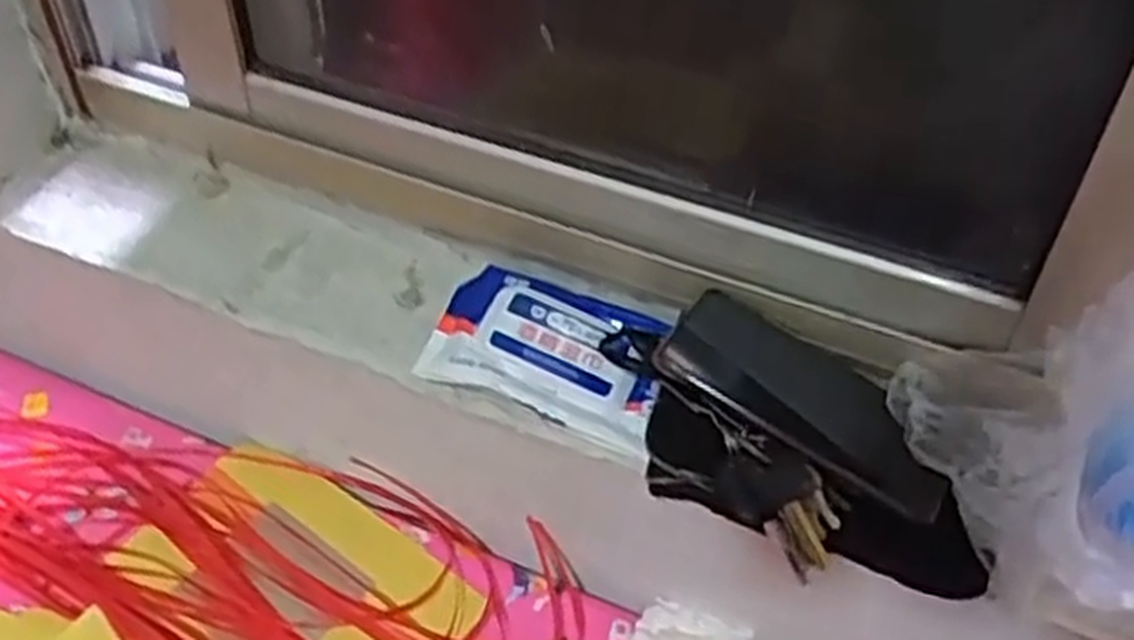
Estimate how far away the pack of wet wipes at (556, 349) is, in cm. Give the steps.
Opposite edges: (442, 314), (655, 393)
True size ≈ 14.1 cm
Apparent size = √((655 − 442)² + (393 − 314)²) = 227 px
Focal length ≈ 1090 px
Distance = focal length × true size ÷ apparent size = 1090 × 14.1 ÷ 227 = 67.7 cm
